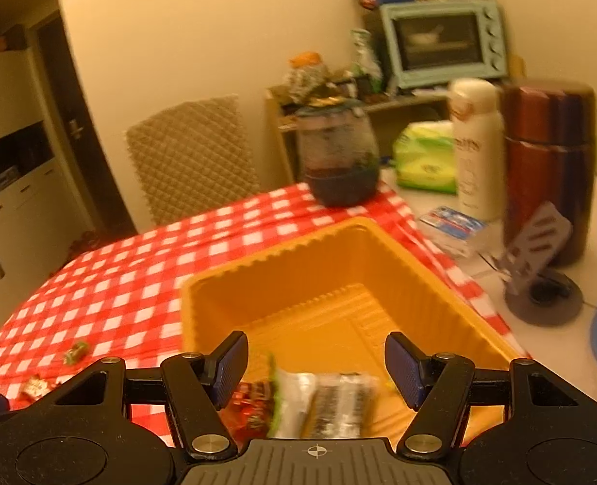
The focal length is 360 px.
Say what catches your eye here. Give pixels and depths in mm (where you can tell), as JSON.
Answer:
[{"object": "grey stand", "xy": [534, 306], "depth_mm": 295}, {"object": "green tissue pack", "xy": [424, 157], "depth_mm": 551}, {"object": "white bottle", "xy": [475, 149], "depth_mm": 402}, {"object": "dark jar", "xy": [337, 159], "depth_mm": 536}, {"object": "orange bin", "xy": [269, 271], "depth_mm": 381}, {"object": "green-edged clear packet", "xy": [291, 402]}]

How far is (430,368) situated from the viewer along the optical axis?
0.09 m

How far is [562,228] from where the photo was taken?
0.25m

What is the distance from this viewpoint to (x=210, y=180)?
4.087 ft

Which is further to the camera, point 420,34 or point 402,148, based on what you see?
point 420,34

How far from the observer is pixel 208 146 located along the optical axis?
120.3cm

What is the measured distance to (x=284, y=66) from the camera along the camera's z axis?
1.29m

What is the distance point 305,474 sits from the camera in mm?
49

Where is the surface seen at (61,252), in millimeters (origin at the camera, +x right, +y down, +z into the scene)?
(-1945, 67, 2526)

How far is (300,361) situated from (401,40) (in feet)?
3.60

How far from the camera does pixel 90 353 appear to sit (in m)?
0.40

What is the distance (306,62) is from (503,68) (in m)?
0.71

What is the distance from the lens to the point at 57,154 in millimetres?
2641

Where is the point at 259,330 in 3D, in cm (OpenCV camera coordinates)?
(-4.1, 9.2, 37.3)

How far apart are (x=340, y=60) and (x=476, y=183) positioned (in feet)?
3.54

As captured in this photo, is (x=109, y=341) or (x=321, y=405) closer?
(x=321, y=405)

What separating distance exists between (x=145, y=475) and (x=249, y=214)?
0.61m

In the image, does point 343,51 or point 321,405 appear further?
point 343,51
